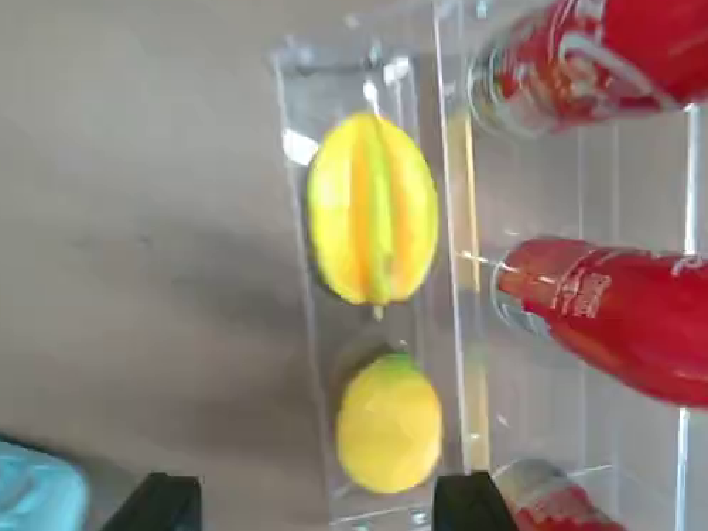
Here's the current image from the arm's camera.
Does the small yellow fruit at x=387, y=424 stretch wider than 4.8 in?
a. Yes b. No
b
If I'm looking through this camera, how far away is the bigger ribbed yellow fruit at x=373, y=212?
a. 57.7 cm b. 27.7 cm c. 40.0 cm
b
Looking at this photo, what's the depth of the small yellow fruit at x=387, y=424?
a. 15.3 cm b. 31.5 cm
b
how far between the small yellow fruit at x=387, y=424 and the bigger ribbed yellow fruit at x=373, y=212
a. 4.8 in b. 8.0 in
a
